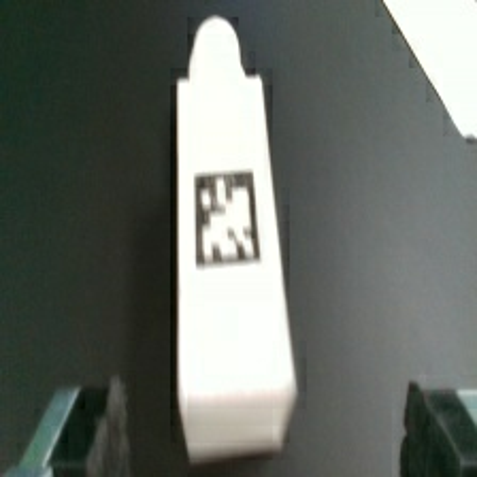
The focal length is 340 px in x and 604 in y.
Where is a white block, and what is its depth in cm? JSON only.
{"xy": [237, 386], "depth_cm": 8.9}
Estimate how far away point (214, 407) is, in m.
0.091
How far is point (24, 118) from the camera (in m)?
0.153
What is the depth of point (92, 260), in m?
0.132
